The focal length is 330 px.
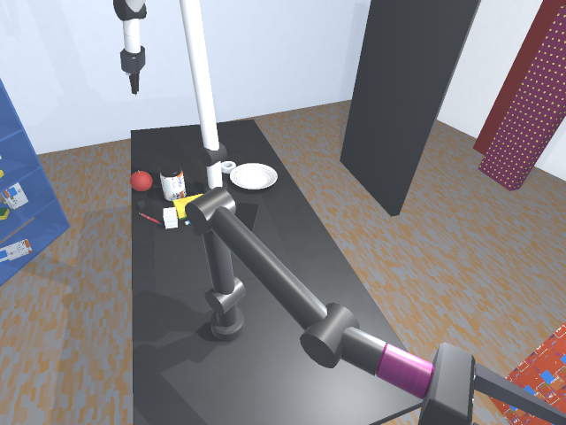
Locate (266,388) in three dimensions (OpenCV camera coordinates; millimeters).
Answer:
(-33, 354, 659)

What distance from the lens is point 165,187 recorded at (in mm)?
1061

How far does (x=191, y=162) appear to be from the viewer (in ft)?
4.263

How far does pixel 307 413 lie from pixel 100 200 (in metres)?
2.284

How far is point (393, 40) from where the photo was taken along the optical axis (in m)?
2.098

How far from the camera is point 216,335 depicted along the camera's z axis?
72.4cm

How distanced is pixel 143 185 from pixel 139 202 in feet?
0.236

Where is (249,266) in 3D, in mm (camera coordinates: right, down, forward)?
(-49, 80, 487)

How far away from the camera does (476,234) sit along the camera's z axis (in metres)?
2.346

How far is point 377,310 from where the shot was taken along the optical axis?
0.817 m

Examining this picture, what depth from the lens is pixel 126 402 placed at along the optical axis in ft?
4.502

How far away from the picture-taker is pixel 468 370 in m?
0.376

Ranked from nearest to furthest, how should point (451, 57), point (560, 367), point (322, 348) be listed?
point (322, 348)
point (560, 367)
point (451, 57)

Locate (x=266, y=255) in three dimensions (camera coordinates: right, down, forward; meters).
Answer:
(-0.024, 0.064, 0.486)

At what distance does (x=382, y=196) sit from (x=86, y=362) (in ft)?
6.888

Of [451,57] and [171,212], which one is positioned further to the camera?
[451,57]

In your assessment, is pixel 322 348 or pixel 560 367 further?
pixel 560 367

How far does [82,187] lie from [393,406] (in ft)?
8.558

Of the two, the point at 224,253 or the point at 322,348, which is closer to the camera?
the point at 322,348

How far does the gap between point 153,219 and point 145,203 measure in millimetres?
102

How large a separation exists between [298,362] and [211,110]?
711 mm

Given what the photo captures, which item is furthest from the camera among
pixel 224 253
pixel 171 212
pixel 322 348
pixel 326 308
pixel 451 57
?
pixel 451 57

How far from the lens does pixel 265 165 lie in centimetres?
127.1
